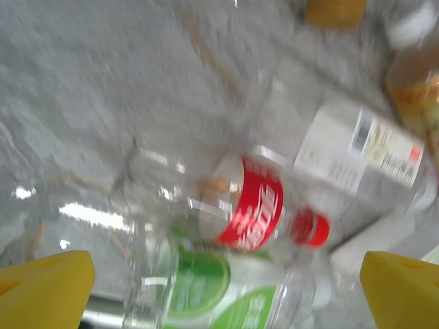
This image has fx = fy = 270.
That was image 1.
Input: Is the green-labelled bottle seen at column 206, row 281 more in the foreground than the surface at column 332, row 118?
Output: Yep
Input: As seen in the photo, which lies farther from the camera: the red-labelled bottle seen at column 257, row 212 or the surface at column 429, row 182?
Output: The surface at column 429, row 182
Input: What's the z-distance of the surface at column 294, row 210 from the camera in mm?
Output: 218mm
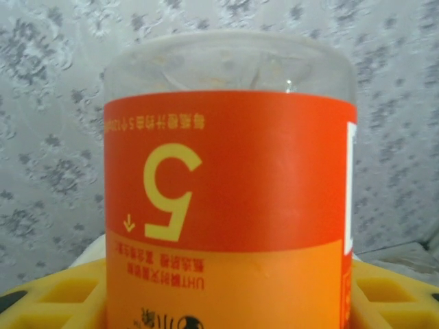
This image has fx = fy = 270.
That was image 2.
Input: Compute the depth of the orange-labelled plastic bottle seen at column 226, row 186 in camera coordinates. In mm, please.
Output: 46mm
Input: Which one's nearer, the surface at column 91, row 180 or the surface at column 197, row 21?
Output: The surface at column 197, row 21
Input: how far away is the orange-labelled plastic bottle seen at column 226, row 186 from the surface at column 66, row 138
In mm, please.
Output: 270mm
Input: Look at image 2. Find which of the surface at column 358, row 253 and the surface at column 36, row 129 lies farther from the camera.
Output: The surface at column 358, row 253
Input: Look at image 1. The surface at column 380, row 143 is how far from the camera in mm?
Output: 197mm
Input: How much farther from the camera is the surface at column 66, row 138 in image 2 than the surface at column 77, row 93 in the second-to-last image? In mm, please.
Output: 89mm
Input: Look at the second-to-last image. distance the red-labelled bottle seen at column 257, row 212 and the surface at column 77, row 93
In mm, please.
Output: 139mm
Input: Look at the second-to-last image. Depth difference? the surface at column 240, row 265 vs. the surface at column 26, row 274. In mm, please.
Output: 109mm
